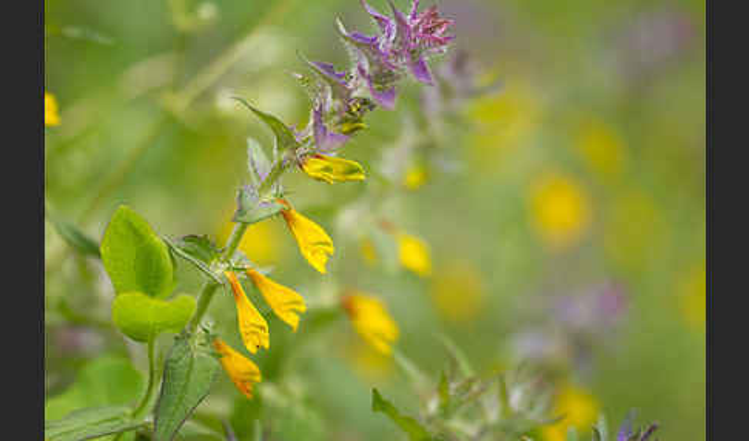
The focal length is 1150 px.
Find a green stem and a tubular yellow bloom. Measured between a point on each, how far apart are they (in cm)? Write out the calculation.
Green stem: pixel (231, 249), depth ≈ 25.1 cm
Tubular yellow bloom: pixel (248, 318), depth ≈ 24.9 cm
Gap in the image plane ≈ 1.5 cm
Depth gap = 25.1 - 24.9 = 0.2 cm
Straight-line distance = √(gap in the image plane² + depth gap²) = √(1.5² + 0.2²) = 1.5 cm
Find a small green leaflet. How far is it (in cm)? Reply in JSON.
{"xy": [136, 256], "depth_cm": 25.3}
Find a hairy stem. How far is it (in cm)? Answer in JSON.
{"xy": [150, 380], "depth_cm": 26.1}
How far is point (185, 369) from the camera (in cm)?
24.6
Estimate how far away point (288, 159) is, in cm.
24.9
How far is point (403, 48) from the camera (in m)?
0.249
